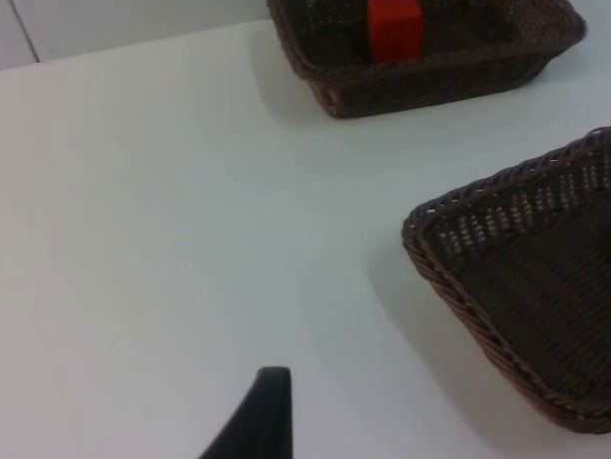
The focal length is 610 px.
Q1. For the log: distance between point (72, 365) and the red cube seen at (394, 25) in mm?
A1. 434 millimetres.

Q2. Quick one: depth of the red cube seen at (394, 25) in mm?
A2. 618 millimetres.

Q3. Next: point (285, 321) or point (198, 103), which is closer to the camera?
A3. Point (285, 321).

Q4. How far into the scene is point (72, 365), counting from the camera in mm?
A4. 448 millimetres.

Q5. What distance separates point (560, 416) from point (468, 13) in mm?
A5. 512 millimetres.

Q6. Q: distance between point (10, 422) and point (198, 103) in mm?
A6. 362 millimetres.

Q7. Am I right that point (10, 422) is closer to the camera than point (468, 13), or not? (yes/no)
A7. Yes.

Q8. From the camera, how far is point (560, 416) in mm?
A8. 349 millimetres.

